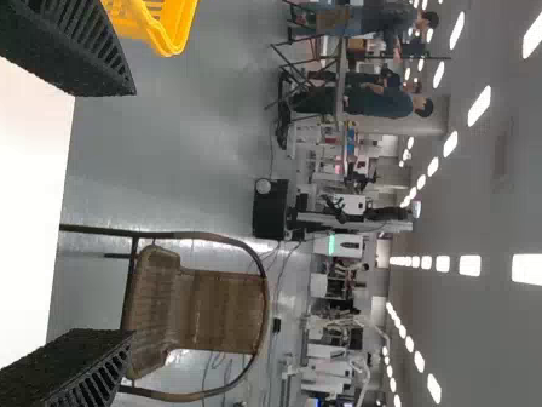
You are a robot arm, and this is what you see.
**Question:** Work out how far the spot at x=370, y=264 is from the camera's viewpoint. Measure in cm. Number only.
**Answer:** 875.1

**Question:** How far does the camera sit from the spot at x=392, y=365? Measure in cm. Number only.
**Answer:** 865.3

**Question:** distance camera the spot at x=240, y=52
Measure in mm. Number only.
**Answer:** 3880

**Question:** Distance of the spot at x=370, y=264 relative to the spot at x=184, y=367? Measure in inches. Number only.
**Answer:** 238.1

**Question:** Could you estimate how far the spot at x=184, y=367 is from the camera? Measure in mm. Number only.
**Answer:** 3214

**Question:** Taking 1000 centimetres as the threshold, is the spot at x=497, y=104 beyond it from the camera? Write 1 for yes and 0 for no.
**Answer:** 0

